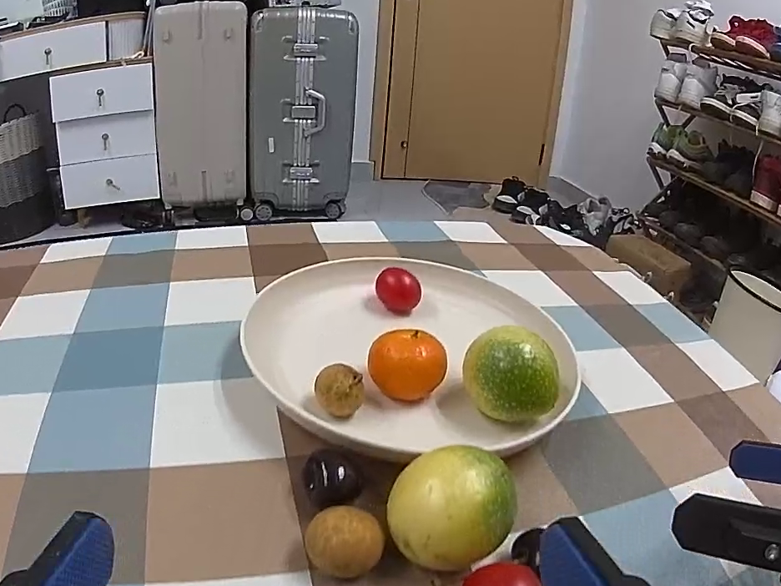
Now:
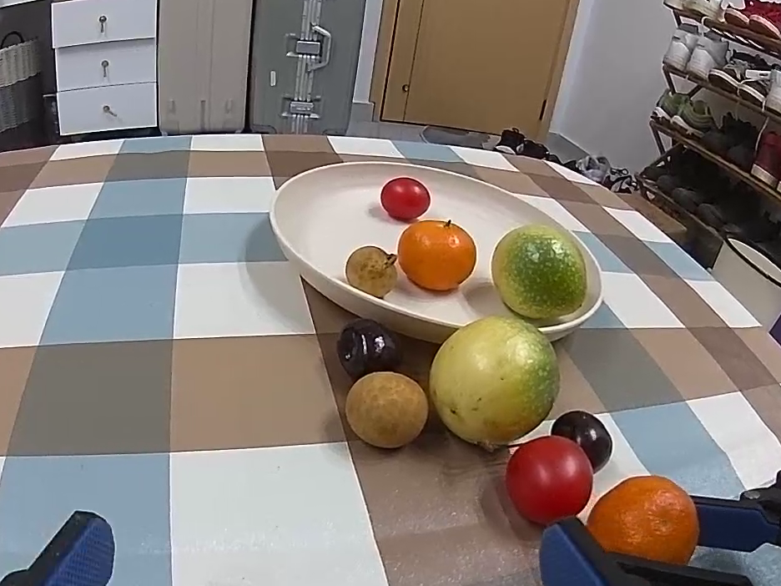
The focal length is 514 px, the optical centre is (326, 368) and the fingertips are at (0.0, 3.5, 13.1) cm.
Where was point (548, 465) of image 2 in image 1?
out of view
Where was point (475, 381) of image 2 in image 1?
[424, 519]
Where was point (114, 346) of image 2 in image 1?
[96, 474]
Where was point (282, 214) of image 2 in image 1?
[252, 333]
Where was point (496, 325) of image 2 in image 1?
[447, 460]
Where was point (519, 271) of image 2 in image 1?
[487, 380]
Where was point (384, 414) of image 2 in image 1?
[337, 552]
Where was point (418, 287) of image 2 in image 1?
[389, 398]
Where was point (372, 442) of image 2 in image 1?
[331, 573]
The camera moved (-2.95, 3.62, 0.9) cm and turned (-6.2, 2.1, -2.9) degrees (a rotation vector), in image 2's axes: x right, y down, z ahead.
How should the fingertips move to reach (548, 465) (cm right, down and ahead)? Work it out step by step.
Match in image 1: out of view, so can't triangulate
Depth by eye ≈ 18.9 cm
Right of the camera ≈ 8.9 cm
Down from the camera ≈ 3.9 cm
From the fingertips = (right, down, depth) − fingertips = (8.9, 3.9, 18.9) − (0.0, 3.5, 13.1) = (8.9, 0.4, 5.8) cm
Would the fingertips close on that exact spot? no
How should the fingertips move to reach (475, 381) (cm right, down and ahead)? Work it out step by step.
Match in image 1: (424, 519)
Lens distortion: too large to triangulate
Depth by eye ≈ 20.3 cm
Right of the camera = (x − centre x) × depth ÷ focal length = (475 − 326) × 20.3 ÷ 514 = 5.9 cm
Down from the camera = (y − centre y) × depth ÷ focal length = (381 − 368) × 20.3 ÷ 514 = 0.5 cm
From the fingertips = (right, down, depth) − fingertips = (5.9, 0.5, 20.3) − (0.0, 3.5, 13.1) = (5.9, -3.0, 7.2) cm
Would the fingertips close on that exact spot? no
